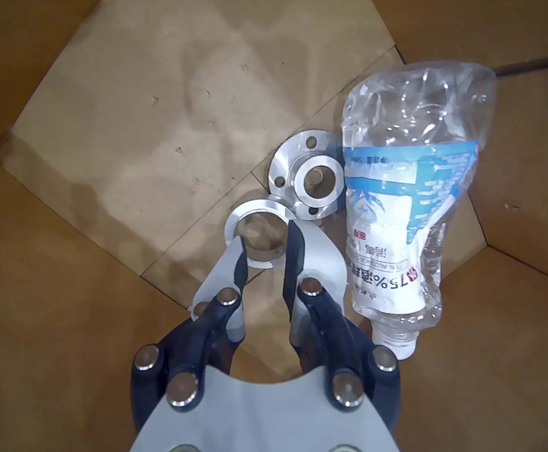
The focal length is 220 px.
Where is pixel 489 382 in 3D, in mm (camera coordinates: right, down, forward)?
(130, 95, 121)

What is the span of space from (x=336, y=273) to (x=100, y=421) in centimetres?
12.1

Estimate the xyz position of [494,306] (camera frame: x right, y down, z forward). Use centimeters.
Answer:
(15.8, 5.8, 14.8)

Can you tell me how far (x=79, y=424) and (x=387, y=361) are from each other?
12.3cm

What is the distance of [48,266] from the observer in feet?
0.39

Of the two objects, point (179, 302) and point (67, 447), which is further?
point (179, 302)

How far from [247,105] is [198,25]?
4.7 centimetres

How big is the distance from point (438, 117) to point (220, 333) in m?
0.12

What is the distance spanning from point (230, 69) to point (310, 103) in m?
0.05

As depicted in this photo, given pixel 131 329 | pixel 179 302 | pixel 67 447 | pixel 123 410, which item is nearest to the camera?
pixel 67 447

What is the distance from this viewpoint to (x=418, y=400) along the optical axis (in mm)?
140

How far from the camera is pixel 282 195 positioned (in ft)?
0.49

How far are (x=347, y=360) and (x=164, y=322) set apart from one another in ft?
0.45

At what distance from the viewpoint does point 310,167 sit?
0.14m

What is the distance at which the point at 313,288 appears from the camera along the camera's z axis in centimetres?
8.6

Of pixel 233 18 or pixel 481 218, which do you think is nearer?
pixel 233 18

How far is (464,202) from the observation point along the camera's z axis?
162mm

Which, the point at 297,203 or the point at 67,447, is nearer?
the point at 67,447

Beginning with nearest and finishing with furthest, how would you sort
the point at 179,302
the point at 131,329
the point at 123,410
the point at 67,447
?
the point at 67,447 → the point at 123,410 → the point at 131,329 → the point at 179,302

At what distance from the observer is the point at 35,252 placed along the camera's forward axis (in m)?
0.12

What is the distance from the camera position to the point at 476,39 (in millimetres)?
75

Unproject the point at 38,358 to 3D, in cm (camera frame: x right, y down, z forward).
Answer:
(-10.2, 5.7, 8.9)

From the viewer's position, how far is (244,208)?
5.76 inches
